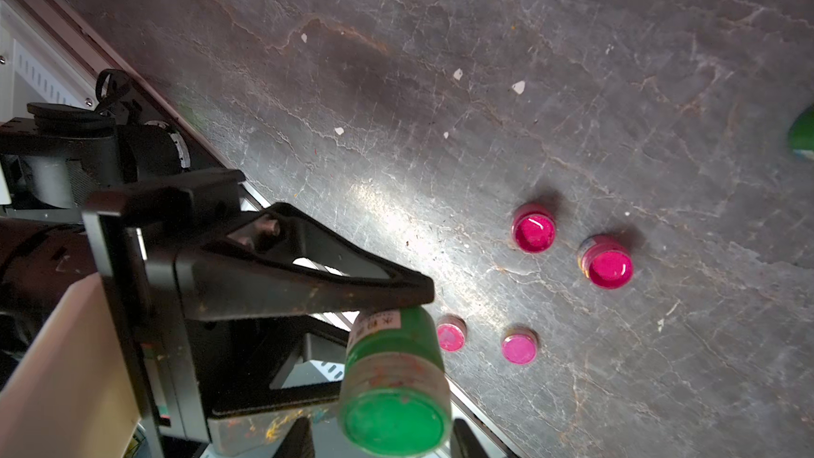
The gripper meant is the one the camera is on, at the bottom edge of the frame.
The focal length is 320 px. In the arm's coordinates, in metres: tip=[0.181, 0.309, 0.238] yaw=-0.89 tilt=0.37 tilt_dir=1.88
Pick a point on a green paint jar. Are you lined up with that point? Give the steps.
Green paint jar: at (396, 397)
Where the gripper would land: (384, 440)
Offset right in the image ≈ 0.003 m
Offset up in the image ≈ 0.017 m
Image right, in the arm's axes = (cos(yaw), sin(yaw)) = (cos(-0.89), sin(-0.89)) = (0.629, -0.777)
Image up, in the arm's axes = (-sin(yaw), cos(yaw)) = (0.777, 0.629)
Move = offset right * image right + offset up * image up = 0.003 * (0.629, -0.777) + 0.017 * (0.777, 0.629) = (0.015, 0.008) m
Target = tip + move = (0.181, 0.309) + (0.015, 0.008) = (0.196, 0.317) m
Length of the move = sqrt(0.015^2 + 0.008^2) = 0.017 m
Lined up (within 0.02 m)? 0.017 < 0.02, so yes
